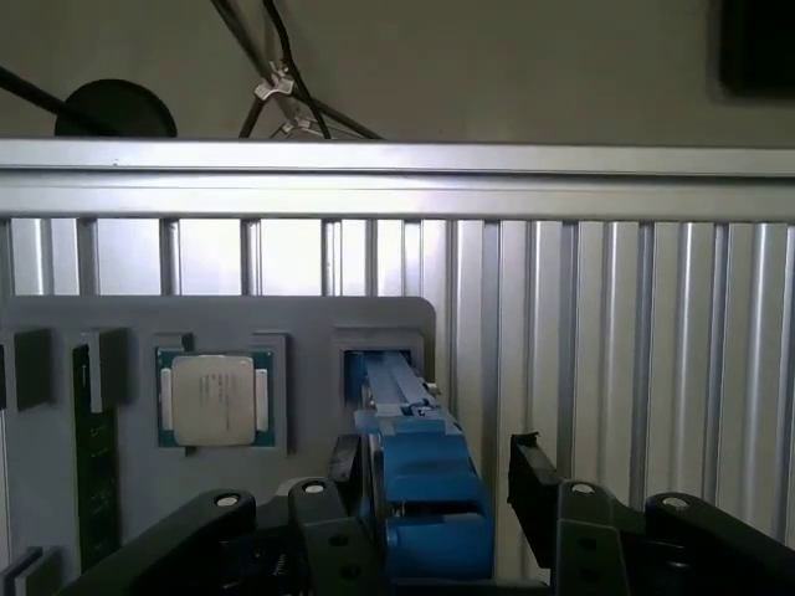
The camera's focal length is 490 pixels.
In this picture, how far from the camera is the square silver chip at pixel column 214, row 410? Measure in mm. 228 mm
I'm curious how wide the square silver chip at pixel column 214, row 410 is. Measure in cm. 4.0 cm
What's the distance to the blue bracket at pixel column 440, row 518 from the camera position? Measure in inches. 4.2 in
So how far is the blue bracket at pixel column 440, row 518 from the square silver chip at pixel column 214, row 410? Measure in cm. 15.4 cm
